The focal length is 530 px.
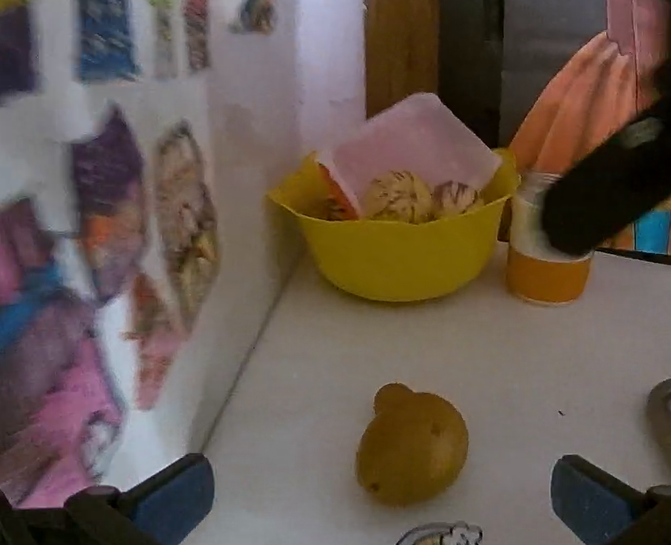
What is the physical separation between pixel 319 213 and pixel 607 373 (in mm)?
278

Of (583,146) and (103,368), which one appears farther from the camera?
(583,146)

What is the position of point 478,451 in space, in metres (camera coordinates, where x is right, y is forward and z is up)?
(0.085, 0.296, -0.106)

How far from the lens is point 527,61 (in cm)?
69.1

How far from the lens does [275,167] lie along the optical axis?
46.9cm

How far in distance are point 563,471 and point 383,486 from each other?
0.138m

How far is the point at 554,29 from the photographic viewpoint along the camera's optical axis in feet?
2.173

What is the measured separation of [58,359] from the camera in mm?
161

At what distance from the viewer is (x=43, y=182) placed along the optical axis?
14.8 cm

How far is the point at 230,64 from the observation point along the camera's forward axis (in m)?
0.343

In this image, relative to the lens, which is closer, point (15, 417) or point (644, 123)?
point (644, 123)

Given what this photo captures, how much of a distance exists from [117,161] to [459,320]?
317 mm

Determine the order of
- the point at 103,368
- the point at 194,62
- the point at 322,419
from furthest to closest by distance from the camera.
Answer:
the point at 322,419, the point at 194,62, the point at 103,368

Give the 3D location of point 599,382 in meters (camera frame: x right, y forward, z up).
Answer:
(0.192, 0.346, -0.077)

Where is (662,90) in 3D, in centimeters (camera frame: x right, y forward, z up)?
(6.0, 8.2, 3.6)

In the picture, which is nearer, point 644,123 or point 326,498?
point 644,123

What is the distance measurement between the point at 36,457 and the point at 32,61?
4.99 inches

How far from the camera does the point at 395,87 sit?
53.1cm

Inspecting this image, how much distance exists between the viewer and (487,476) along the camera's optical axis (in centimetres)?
27.7

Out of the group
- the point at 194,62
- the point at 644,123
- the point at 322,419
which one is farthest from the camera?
the point at 322,419

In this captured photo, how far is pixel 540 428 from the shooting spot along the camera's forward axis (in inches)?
12.15

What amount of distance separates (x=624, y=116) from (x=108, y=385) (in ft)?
2.559

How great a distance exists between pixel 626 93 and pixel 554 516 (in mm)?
676
